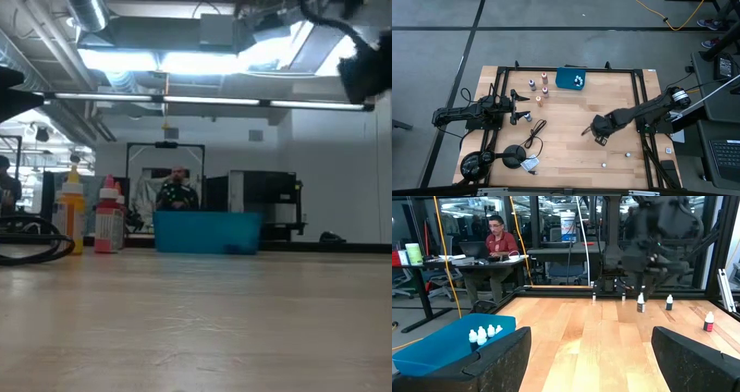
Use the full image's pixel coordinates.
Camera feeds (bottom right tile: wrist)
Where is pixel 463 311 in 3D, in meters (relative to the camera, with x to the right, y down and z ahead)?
(-1.405, 0.243, 2.832)

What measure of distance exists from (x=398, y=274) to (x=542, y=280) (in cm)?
250.9

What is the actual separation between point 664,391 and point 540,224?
1.10 m

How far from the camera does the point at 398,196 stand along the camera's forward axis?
11.040ft

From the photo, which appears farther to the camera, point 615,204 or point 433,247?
point 433,247

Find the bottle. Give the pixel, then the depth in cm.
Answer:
(640, 302), 48.8 cm

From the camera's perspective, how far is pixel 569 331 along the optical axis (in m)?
0.52

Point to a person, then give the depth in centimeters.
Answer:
(495, 241), 246.3 centimeters

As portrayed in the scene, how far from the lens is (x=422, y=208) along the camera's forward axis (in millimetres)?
3373

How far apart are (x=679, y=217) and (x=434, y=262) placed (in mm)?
2308

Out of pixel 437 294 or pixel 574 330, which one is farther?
pixel 437 294

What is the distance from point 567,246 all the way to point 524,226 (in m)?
2.03

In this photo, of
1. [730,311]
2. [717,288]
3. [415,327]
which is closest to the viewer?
[730,311]

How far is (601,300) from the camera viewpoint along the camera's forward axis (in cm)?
73.1

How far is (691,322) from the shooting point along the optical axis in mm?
534

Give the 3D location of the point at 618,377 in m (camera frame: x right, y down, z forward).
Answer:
(0.090, 0.146, 0.342)

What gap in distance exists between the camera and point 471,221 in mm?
3372

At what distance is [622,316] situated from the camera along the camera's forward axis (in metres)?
0.59

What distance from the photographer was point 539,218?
115.7 centimetres
